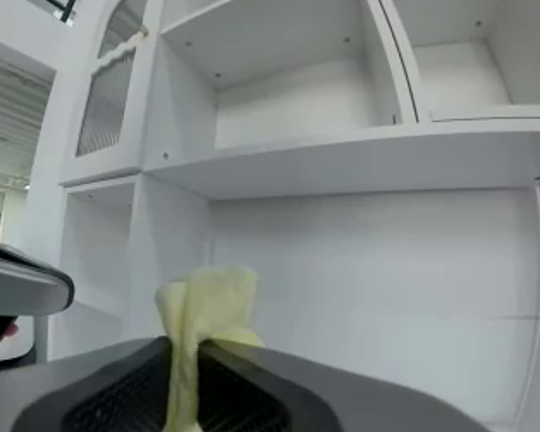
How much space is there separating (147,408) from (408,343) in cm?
52.9

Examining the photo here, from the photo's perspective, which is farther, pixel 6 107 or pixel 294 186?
pixel 6 107

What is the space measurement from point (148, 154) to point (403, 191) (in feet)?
1.620

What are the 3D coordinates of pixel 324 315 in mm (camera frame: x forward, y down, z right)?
(530, 201, 116)

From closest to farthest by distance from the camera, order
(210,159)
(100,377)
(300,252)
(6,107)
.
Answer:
(100,377) < (210,159) < (300,252) < (6,107)

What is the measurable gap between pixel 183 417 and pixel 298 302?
47.8cm

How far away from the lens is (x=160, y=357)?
0.085 metres

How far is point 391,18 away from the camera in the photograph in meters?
0.307

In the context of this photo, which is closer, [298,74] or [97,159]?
[97,159]

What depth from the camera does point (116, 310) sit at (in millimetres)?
384

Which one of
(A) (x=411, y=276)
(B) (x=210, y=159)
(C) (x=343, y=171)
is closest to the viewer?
(B) (x=210, y=159)

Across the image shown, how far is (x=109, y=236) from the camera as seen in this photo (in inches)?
24.15

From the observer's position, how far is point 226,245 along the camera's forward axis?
62.6 cm

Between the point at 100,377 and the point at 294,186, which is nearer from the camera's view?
the point at 100,377

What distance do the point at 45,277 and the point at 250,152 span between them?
0.929 ft

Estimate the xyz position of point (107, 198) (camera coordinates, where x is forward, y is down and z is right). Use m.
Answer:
(0.548, -0.044, -0.394)

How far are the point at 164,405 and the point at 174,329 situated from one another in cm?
3.5

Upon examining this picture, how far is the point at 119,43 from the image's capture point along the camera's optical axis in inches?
19.66

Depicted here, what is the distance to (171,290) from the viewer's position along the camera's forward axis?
10.3 centimetres

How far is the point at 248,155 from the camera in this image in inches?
13.81

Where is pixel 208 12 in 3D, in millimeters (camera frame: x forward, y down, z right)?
(428, -403, -94)

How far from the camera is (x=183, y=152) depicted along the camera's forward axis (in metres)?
0.524

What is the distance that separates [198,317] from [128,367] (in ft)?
0.121
